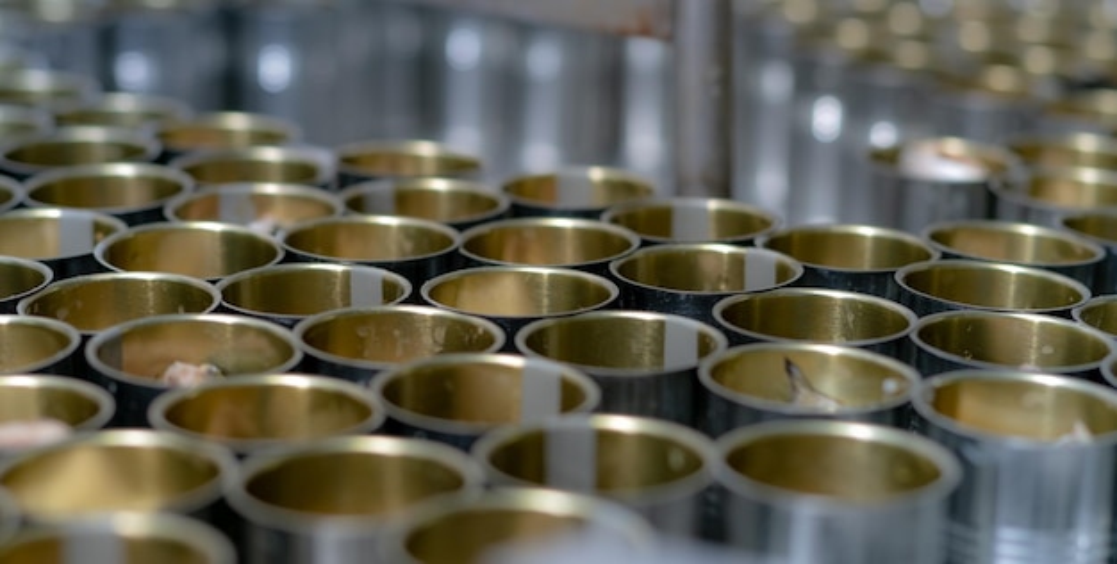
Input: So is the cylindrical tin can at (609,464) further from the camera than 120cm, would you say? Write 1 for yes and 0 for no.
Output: 0
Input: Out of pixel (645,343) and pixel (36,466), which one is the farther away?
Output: pixel (645,343)
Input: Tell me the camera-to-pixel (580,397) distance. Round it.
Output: 83cm
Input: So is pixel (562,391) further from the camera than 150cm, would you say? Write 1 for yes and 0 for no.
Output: 0
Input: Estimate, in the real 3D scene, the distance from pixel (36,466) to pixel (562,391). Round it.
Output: 17cm
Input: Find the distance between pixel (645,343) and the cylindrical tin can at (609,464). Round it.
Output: 12cm
